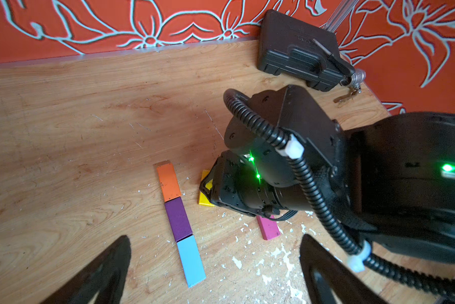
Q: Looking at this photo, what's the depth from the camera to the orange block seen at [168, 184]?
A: The camera is 300 mm from the orange block seen at [168, 184].
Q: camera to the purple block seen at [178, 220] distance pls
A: About 281 mm from the camera.
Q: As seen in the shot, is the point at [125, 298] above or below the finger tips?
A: In the shot, the point at [125, 298] is below the finger tips.
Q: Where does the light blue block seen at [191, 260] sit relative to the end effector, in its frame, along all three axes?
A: 37 mm to the left, 177 mm down and 98 mm forward in the hand's frame.
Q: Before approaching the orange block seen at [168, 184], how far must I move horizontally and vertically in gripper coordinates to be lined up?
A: The in-plane displacement from the gripper axis to the orange block seen at [168, 184] amounts to 82 mm to the left and 103 mm down.
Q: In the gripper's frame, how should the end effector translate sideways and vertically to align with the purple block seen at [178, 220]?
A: Aligning the claw with the purple block seen at [178, 220] in the gripper's own frame takes 61 mm to the left and 140 mm down.
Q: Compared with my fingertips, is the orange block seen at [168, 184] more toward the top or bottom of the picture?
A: The orange block seen at [168, 184] is nearer the top of the picture than the fingertips.
